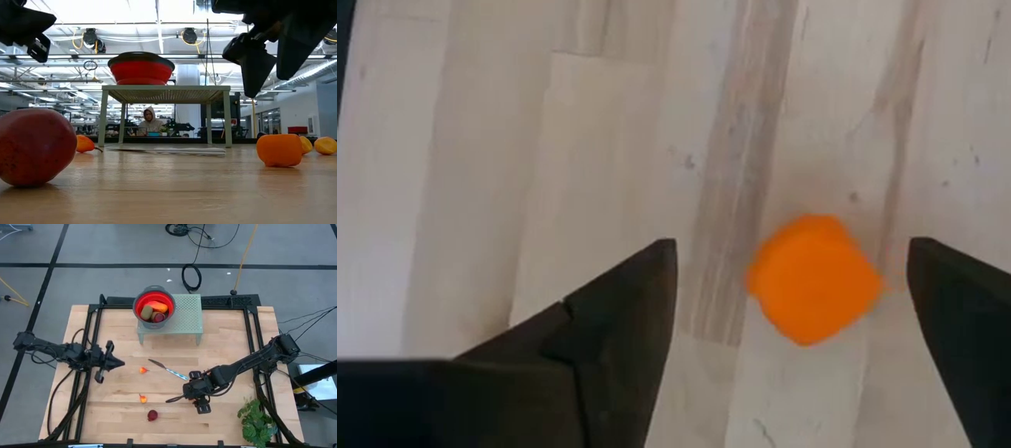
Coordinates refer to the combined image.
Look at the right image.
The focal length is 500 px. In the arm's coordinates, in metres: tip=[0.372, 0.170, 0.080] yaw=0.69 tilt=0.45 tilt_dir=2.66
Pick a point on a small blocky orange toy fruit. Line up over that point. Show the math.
Small blocky orange toy fruit: pixel (813, 277)
Where the gripper would land: (804, 239)
Gap right in the picture ≈ 0.002 m
Gap up in the picture ≈ -0.011 m
Picture right, in the arm's axes = (cos(yaw), sin(yaw)) = (cos(0.69), sin(0.69)) = (0.771, 0.637)
Picture up, in the arm's axes = (-sin(yaw), cos(yaw)) = (-0.637, 0.771)
Move = gap right × picture right + gap up × picture up = 0.002 × (0.771, 0.637) + (-0.011) × (-0.637, 0.771) = (0.009, -0.007) m
Target = tip + move = (0.372, 0.170) + (0.009, -0.007) = (0.381, 0.163) m
Length of the move = √(0.009² + (-0.007)²) = 0.011 m
Already lined up (within 0.02 m)? 0.011 < 0.02, so yes
